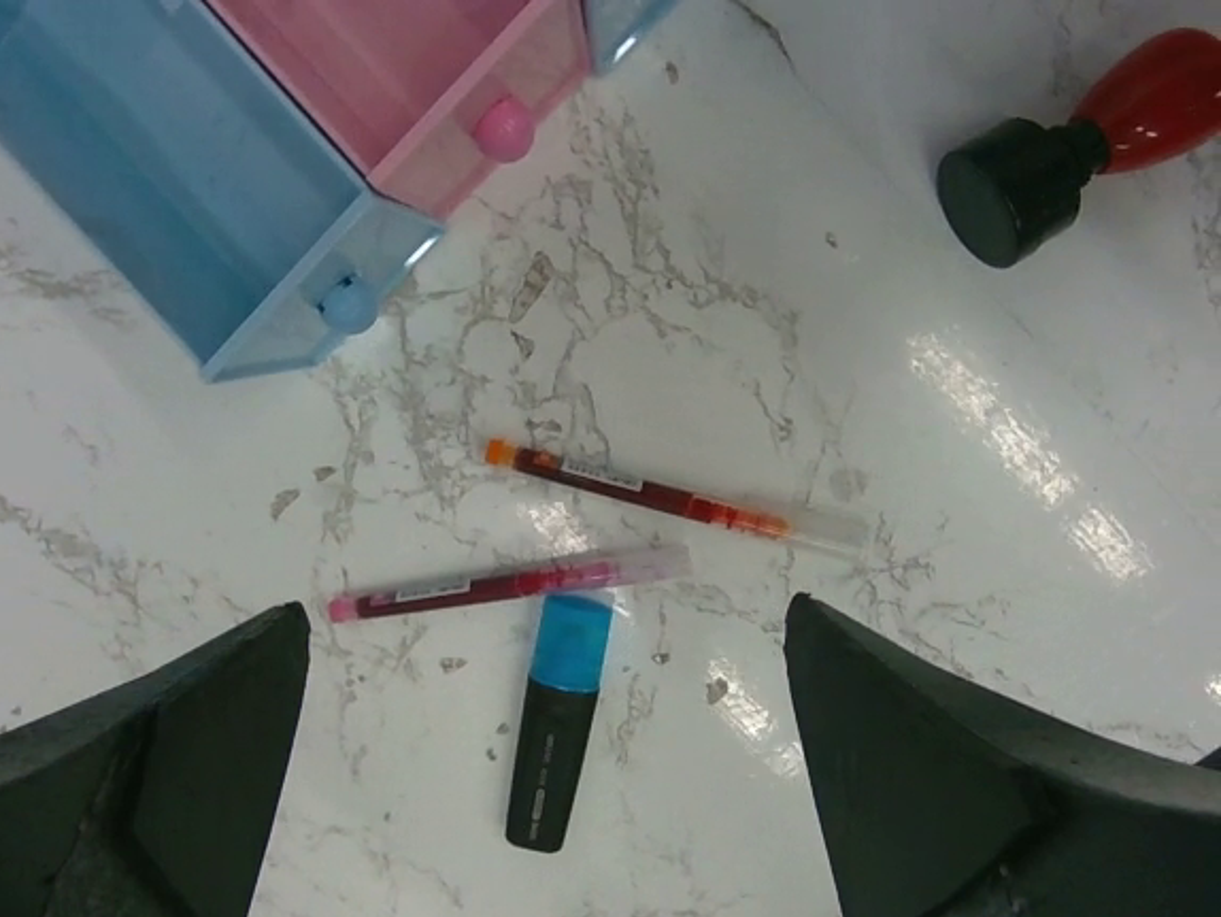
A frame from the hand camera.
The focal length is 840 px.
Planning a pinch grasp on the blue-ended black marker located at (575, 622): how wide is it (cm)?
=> 2.6 cm
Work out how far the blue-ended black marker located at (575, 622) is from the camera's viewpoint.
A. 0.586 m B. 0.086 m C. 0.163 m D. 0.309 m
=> D
